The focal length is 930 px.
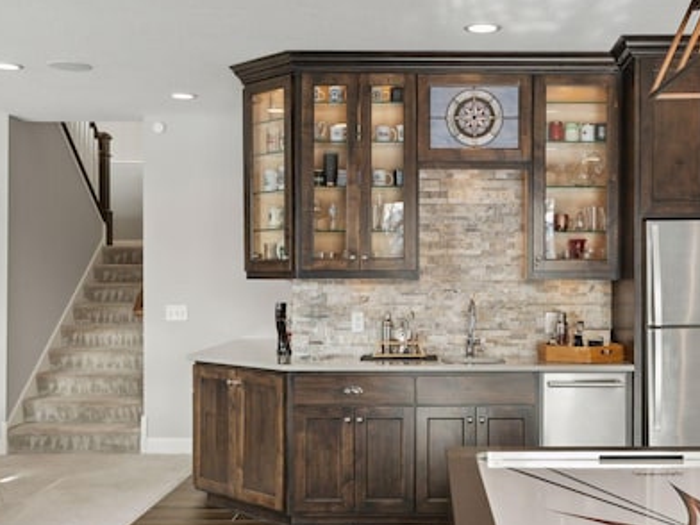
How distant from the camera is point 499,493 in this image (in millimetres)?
2344

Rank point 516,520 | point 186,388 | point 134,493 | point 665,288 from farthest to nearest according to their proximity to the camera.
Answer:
point 186,388 → point 134,493 → point 665,288 → point 516,520

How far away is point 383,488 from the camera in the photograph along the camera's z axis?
4.98 m

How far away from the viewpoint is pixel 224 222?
7274 millimetres

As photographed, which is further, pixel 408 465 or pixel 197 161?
pixel 197 161

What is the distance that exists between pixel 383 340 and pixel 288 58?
1721 millimetres

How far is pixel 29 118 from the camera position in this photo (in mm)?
7657

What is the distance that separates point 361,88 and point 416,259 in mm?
1018

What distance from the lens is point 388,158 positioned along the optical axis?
17.6ft

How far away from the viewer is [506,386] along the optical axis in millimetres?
4944

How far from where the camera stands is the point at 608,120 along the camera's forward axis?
17.0 ft

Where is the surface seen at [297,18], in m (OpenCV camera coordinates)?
(-0.25, -1.18, 4.61)

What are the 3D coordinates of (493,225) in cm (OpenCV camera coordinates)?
(87, -22, 559)

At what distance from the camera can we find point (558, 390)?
491cm

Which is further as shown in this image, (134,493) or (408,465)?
(134,493)

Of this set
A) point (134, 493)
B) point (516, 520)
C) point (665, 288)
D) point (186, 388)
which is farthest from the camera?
point (186, 388)

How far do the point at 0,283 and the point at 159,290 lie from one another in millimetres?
1228

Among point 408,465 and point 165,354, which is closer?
point 408,465

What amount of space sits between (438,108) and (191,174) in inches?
104

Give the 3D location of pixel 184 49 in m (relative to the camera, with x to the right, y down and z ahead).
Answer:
(-0.89, -1.16, 5.23)

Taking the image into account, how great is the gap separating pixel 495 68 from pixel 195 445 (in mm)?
2858

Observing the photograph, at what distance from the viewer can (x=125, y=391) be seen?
8110 millimetres

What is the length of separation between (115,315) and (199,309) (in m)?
1.90
